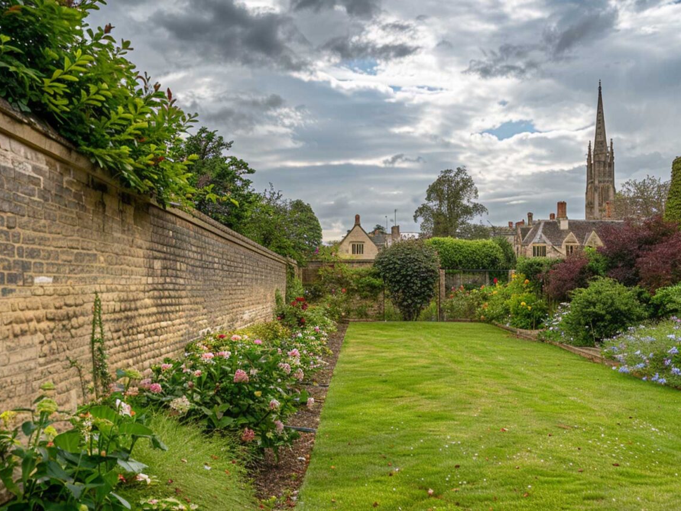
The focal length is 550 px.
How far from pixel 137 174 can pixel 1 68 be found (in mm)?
1825

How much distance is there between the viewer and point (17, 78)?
3883 mm

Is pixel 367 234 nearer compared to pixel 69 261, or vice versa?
pixel 69 261

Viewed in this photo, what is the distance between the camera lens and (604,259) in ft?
48.7

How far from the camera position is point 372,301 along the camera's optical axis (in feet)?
72.8

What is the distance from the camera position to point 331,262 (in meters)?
22.5

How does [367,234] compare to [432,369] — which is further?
[367,234]

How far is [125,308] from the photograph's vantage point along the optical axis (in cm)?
577

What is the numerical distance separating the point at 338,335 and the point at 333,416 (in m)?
9.70

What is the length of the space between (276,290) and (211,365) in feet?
37.5

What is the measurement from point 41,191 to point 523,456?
4.63 meters

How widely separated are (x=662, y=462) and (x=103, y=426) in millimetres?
4667

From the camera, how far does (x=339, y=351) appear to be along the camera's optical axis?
1286 centimetres

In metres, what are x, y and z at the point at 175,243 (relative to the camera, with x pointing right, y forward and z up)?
(-2.21, 7.41, 0.16)

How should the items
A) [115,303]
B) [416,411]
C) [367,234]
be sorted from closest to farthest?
[115,303], [416,411], [367,234]

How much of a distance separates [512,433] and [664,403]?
9.29ft

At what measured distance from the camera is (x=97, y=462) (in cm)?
294

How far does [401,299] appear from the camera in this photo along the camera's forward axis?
70.0 feet

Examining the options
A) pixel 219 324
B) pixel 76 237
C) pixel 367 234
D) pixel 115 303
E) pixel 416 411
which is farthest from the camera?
pixel 367 234

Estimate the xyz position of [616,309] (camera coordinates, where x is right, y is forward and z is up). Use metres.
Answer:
(6.23, 12.18, -1.22)

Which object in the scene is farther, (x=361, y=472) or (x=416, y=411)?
(x=416, y=411)

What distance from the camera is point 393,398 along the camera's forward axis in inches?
299

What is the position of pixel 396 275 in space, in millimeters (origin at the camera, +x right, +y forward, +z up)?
(2200, 21164, -795)
